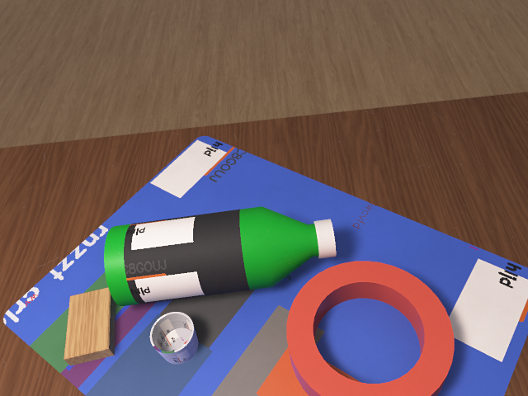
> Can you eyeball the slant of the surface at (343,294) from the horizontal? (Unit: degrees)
around 90 deg
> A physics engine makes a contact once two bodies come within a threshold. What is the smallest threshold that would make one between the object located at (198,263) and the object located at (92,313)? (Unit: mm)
around 11 millimetres
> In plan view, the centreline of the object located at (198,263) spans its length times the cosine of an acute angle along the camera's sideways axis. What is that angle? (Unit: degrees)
around 4 deg
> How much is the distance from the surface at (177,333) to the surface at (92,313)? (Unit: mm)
around 72 millimetres
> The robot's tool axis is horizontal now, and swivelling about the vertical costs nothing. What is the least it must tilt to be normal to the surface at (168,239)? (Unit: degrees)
around 81 deg
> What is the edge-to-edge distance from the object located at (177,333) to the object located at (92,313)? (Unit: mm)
around 36 millimetres
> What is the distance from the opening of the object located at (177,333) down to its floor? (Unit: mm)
around 20 millimetres
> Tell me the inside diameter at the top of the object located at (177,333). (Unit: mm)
around 30 millimetres
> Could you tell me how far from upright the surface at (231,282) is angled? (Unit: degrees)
around 6 deg
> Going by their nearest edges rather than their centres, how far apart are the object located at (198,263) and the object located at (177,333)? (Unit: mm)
around 12 millimetres
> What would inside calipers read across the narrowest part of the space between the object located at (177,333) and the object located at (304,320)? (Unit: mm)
around 68 millimetres
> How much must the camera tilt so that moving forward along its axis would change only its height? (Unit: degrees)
around 42 deg
